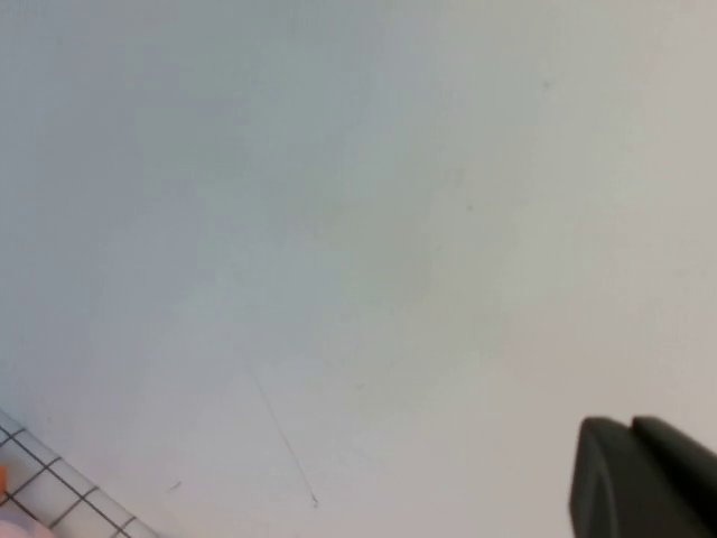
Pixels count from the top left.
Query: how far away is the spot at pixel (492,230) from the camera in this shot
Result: ~359mm
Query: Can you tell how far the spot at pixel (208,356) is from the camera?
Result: ~491mm
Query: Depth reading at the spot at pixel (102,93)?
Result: ~426mm
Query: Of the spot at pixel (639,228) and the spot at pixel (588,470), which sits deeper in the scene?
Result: the spot at pixel (639,228)
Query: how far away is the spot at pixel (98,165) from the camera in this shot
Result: ~454mm
